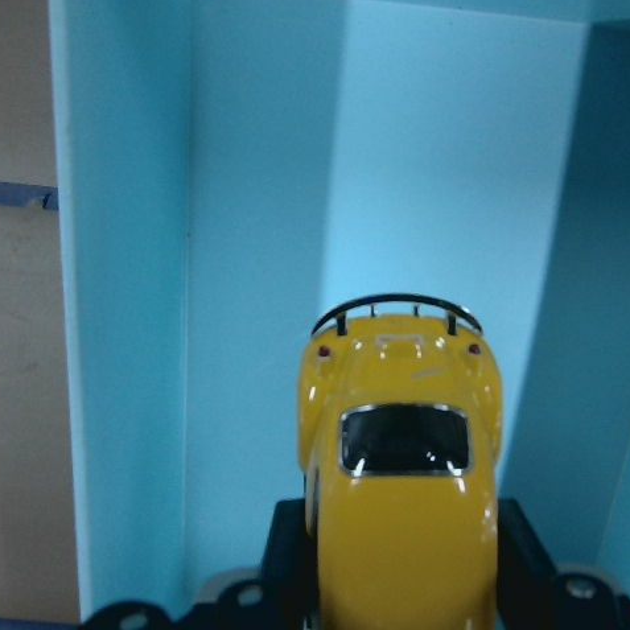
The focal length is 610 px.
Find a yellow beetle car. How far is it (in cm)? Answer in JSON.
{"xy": [402, 399], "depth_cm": 12.5}
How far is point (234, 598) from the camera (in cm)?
11.0
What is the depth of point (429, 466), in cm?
12.0
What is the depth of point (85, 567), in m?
0.20
